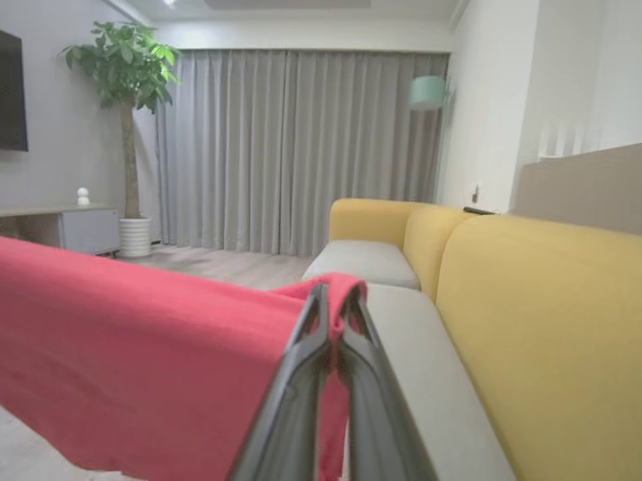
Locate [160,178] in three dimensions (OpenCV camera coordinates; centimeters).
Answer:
(-174.5, -67.4, 368.5)

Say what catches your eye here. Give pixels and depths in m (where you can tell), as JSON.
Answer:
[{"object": "potted plant", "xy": [126, 67], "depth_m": 2.661}, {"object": "TV cabinet", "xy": [69, 227], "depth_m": 2.254}, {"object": "garment", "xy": [103, 348]}]

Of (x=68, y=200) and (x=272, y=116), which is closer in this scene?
(x=68, y=200)

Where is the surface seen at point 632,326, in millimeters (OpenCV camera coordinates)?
(365, 99, 357)

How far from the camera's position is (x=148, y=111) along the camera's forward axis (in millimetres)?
3517

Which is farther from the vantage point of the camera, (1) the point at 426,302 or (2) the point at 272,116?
(2) the point at 272,116

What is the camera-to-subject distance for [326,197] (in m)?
3.45

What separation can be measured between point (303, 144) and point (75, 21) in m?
2.01

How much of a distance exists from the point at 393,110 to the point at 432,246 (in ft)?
7.27

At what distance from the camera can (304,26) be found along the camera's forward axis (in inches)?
126.75

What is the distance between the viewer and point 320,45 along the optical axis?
3215 millimetres

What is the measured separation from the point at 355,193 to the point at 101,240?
224.1 cm

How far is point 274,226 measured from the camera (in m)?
3.57

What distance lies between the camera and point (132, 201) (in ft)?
9.98

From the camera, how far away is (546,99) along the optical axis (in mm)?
1359

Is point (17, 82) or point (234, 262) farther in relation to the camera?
point (234, 262)

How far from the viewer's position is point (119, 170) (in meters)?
3.16

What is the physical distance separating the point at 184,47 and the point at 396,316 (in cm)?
363.1
